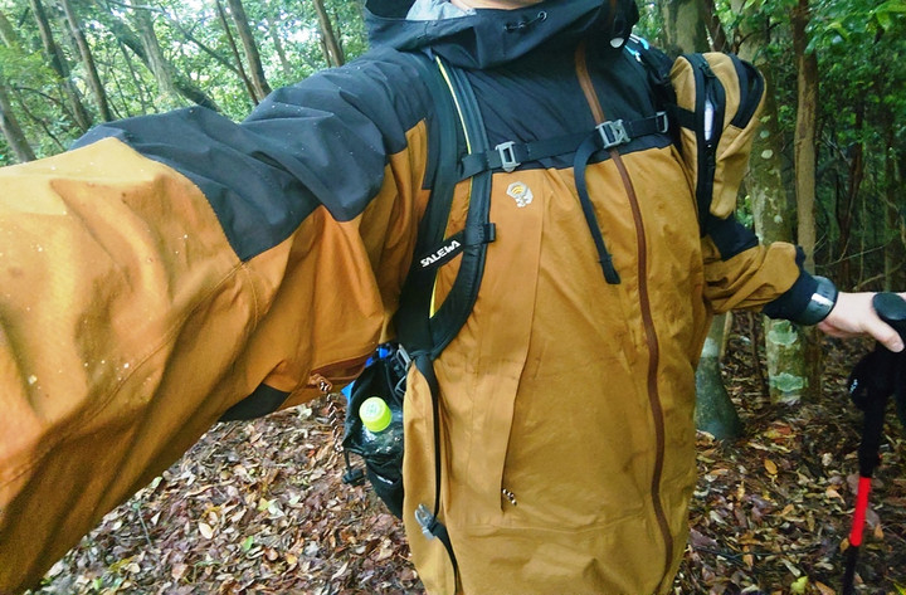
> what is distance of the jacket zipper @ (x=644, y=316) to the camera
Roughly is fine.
Roughly 706 millimetres.
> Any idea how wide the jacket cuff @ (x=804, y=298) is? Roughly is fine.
Roughly 103 millimetres.
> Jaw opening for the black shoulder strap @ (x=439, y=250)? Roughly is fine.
Roughly 71 millimetres.
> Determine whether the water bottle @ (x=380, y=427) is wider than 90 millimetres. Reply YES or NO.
NO.
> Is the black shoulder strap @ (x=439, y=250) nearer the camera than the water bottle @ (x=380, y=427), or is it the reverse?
The black shoulder strap.
